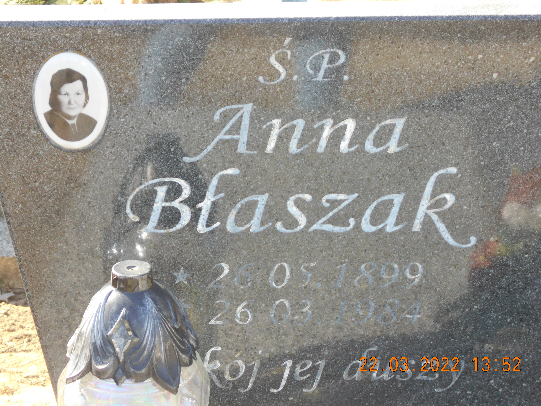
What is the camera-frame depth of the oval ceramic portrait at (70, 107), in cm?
212.0
